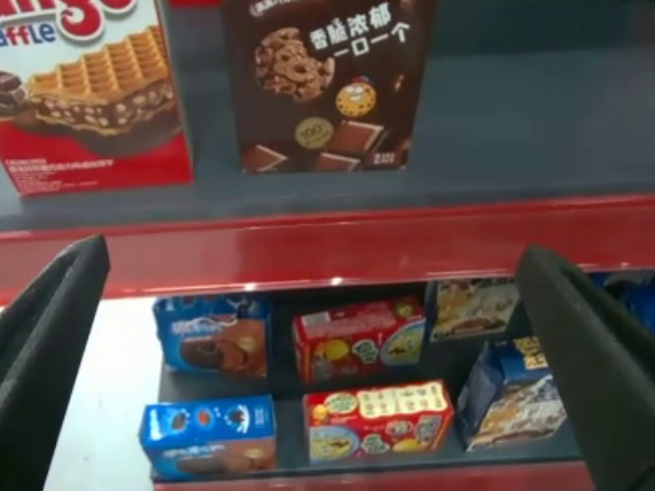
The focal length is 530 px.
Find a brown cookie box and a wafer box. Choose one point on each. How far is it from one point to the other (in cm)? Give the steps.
Brown cookie box: pixel (325, 81), depth: about 23.7 cm
Wafer box: pixel (57, 57), depth: about 22.1 cm
Offset in the image plane: about 11.6 cm
Depth offset = 23.7 - 22.1 = 1.6 cm
Straight-line distance = sqrt(offset in the image plane^2 + depth offset^2) = sqrt(11.6^2 + 1.6^2) = 11.7 cm
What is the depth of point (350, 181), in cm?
28.4
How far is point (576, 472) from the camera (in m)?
0.601
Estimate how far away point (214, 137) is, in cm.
31.4
